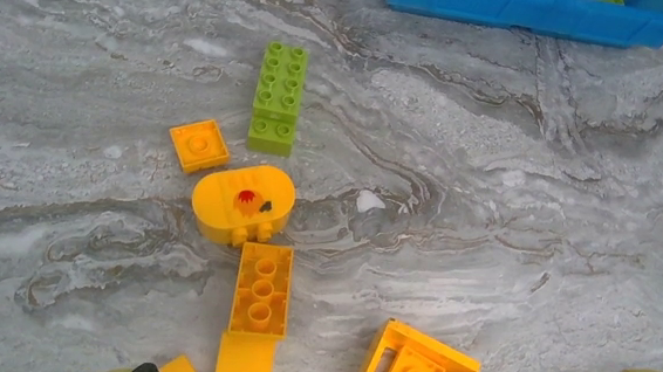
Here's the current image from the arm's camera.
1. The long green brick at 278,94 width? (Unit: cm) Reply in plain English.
Somewhere near 3.1 centimeters.
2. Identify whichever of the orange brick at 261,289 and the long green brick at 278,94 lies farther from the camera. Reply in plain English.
the long green brick
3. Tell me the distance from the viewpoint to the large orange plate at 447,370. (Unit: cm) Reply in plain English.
It's 30.0 centimeters away.
